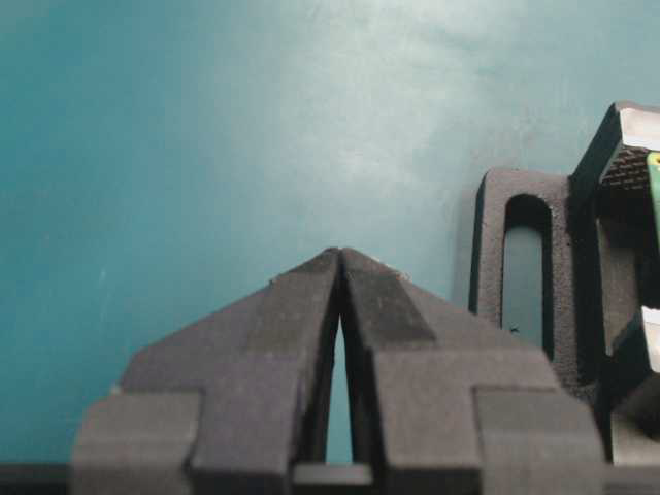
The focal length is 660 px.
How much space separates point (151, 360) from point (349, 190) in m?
0.171

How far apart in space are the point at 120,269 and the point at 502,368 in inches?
6.69

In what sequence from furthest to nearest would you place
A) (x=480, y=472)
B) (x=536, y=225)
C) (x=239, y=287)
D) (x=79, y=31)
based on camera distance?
1. (x=79, y=31)
2. (x=536, y=225)
3. (x=239, y=287)
4. (x=480, y=472)

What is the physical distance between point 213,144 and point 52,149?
0.203 feet

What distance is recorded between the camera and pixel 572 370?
0.198 meters

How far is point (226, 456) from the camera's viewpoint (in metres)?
0.068

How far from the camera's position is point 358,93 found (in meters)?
0.280

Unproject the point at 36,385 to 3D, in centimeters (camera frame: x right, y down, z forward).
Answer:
(-8.5, 4.3, 19.8)

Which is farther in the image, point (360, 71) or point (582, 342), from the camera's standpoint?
point (360, 71)

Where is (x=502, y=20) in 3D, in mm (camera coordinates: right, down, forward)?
(88, -107, 314)

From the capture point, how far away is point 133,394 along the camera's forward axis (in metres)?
0.076

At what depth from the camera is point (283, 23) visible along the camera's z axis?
11.99 inches

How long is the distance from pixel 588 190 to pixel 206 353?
0.574ft

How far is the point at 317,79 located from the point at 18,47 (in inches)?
5.18

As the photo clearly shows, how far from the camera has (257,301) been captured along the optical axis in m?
0.107

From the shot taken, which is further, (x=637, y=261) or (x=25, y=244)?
(x=25, y=244)

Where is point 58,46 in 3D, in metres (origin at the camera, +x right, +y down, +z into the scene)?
(-0.114, -0.086, 0.287)

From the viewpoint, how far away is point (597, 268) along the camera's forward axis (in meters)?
0.204

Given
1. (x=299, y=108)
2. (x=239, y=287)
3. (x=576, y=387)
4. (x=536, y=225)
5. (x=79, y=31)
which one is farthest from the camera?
(x=79, y=31)

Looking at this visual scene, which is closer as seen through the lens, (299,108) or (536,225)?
(536,225)

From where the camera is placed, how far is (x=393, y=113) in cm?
27.3

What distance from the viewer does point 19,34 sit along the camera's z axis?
0.952 feet

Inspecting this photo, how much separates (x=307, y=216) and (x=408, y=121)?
0.215ft
